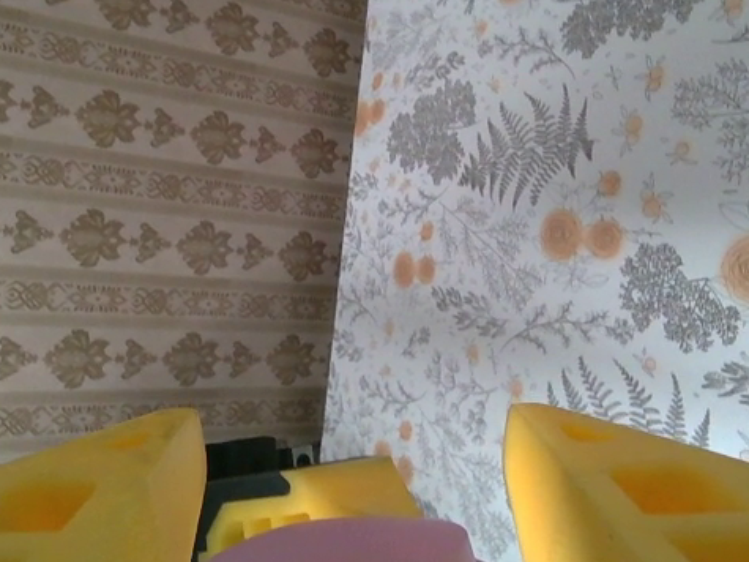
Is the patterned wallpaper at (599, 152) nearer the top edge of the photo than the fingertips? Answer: Yes.
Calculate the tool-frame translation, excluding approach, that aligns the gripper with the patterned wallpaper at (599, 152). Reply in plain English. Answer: The sideways and vertical offset from the gripper's axis to the patterned wallpaper at (599, 152) is 0.188m right and 0.089m down.
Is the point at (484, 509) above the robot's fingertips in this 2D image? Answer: No.
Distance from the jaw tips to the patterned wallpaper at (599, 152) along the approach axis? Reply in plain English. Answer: Along where the gripper points, the separation between its tips and the patterned wallpaper at (599, 152) is 0.354m.
